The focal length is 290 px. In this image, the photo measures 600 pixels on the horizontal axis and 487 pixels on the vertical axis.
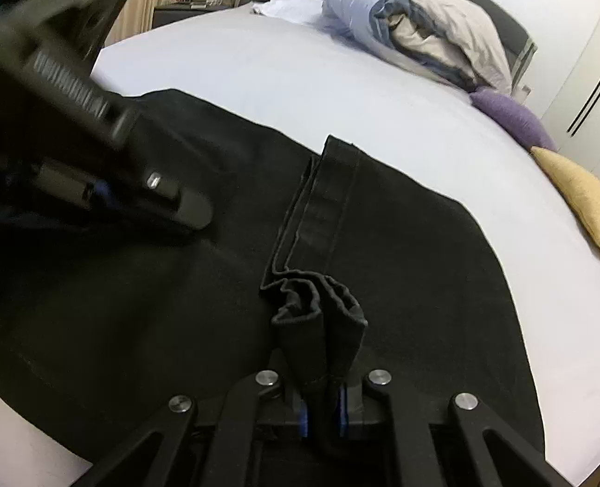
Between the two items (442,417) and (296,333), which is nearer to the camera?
(442,417)

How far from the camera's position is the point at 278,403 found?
0.080m

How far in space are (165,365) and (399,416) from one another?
0.348 ft

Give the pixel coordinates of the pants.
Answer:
(412, 253)

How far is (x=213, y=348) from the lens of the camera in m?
0.128

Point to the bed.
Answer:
(412, 122)

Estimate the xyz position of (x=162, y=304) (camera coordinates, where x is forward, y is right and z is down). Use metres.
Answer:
(0.135, -0.072, 0.031)

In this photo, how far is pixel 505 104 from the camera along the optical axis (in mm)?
714

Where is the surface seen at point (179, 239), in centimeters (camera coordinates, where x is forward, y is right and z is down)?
(16.0, -7.2, -0.3)

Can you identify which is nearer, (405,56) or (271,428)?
(271,428)

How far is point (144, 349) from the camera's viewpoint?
11.8 centimetres

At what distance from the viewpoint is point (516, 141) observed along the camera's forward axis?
0.719m

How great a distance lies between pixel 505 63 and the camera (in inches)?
34.03

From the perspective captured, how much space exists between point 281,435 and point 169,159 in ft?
0.601

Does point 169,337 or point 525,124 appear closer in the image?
point 169,337

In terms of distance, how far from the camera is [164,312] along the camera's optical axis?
0.133m

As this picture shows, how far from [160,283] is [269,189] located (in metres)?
0.097

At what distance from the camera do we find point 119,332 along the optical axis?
0.118 meters

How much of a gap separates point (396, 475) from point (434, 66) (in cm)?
115.6
